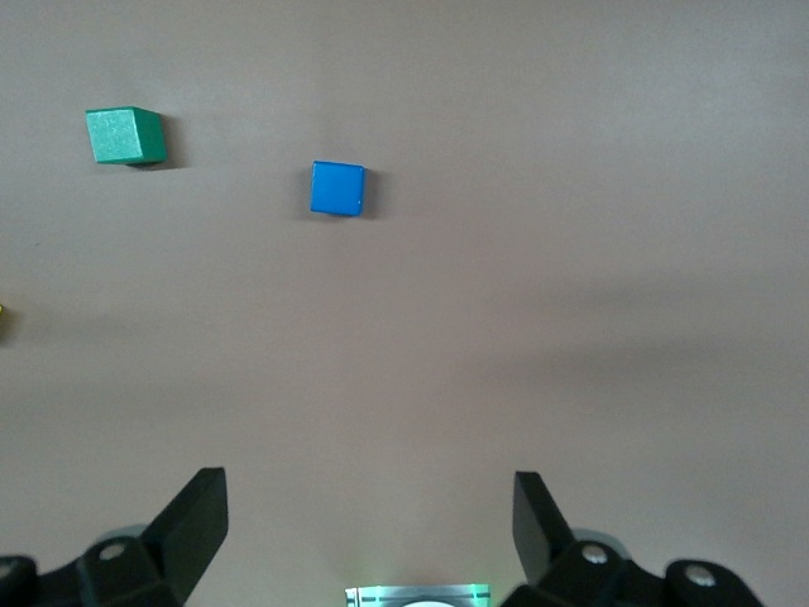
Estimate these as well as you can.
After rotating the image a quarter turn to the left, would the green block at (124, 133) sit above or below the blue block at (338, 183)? below
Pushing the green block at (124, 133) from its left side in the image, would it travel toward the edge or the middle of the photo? the middle
